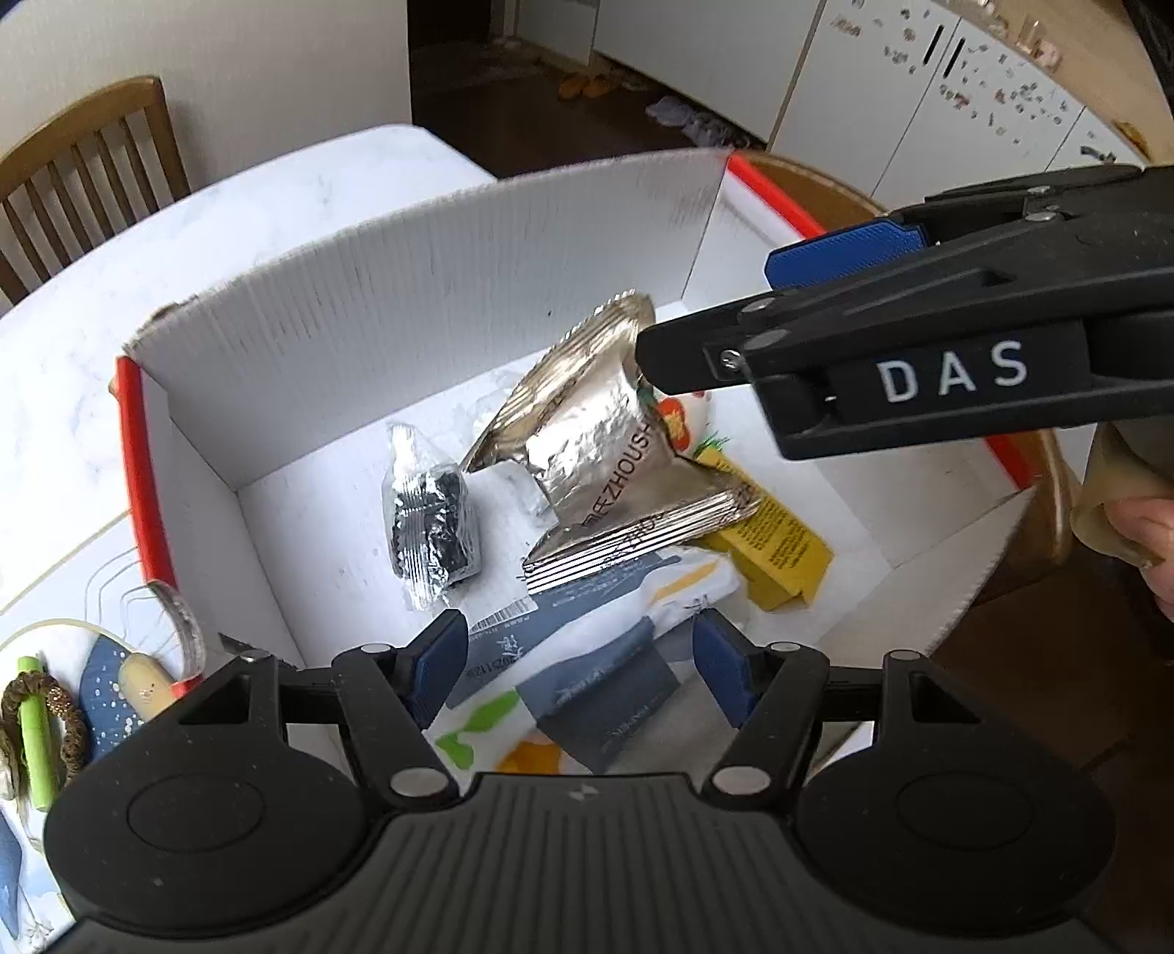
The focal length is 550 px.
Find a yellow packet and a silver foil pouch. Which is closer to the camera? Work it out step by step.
Yellow packet: pixel (772, 548), depth ≈ 21.9 cm
Silver foil pouch: pixel (580, 422), depth ≈ 19.2 cm
Comparison: 19.2 < 21.9
Closer to the camera: silver foil pouch
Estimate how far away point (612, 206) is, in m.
0.227
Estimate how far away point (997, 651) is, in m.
1.014
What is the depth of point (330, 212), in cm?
33.3
